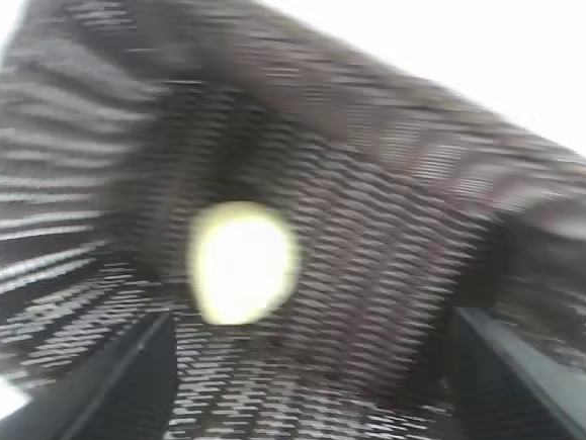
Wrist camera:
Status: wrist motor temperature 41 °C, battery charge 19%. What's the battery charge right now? 19%
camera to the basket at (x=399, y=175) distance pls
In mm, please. Around 305 millimetres.
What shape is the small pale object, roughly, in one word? Oval
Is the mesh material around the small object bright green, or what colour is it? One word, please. Brown
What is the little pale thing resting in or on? The pale object is in a dark, woven-looking mesh container.
